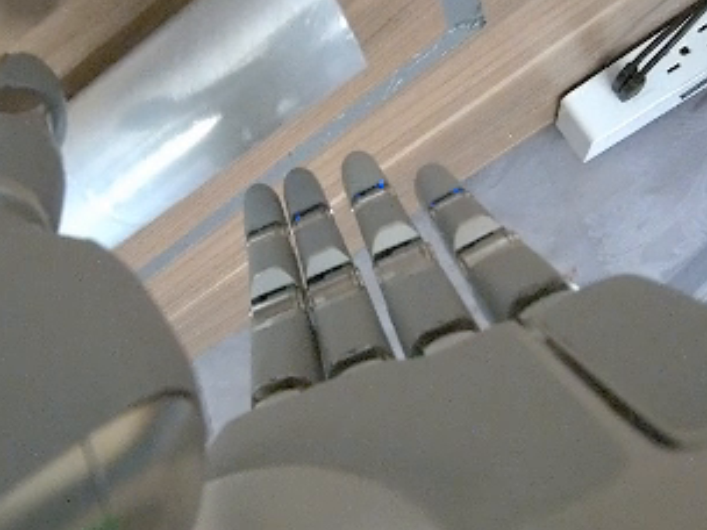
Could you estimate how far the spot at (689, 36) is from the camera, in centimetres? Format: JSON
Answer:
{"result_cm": 40.9}
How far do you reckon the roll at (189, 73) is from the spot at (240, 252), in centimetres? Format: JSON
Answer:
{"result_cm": 23.3}
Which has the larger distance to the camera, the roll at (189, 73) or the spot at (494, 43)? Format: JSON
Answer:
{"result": "spot at (494, 43)"}
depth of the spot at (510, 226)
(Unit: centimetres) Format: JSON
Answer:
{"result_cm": 52.2}
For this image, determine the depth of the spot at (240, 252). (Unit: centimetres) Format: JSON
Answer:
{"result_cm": 37.1}
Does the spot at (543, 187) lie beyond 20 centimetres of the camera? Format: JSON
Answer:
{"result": true}
